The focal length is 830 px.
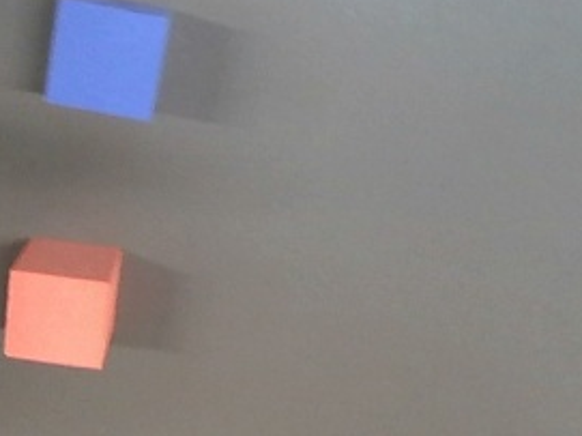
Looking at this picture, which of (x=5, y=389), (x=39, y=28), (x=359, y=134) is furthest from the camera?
(x=5, y=389)

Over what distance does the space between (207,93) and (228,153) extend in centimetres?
4.2

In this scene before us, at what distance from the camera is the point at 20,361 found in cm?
58.6

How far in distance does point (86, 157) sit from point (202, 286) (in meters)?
0.12

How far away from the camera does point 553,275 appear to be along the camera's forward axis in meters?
0.59

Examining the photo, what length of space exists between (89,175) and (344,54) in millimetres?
184

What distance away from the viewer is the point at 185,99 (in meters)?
0.53

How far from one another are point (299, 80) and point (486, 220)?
0.16m

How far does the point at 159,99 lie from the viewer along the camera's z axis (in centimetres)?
52.9

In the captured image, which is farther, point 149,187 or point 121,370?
point 121,370

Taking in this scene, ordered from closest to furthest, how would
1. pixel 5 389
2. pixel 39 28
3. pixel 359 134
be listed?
1. pixel 39 28
2. pixel 359 134
3. pixel 5 389

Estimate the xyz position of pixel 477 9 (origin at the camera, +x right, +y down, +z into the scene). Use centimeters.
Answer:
(11.5, -13.0, 52.4)

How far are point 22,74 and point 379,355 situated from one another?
12.30 inches

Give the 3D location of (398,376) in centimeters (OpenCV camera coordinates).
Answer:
(7.6, 11.4, 60.9)

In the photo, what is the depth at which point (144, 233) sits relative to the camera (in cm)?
55.9

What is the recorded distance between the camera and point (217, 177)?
21.64 inches

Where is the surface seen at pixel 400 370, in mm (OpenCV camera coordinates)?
(77, 109, 607)

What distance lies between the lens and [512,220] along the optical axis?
22.58 inches

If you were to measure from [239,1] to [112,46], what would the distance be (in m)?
0.10

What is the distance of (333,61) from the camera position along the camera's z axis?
528mm

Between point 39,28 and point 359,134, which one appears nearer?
point 39,28

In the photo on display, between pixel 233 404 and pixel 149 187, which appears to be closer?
pixel 149 187

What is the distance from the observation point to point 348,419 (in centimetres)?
61.9
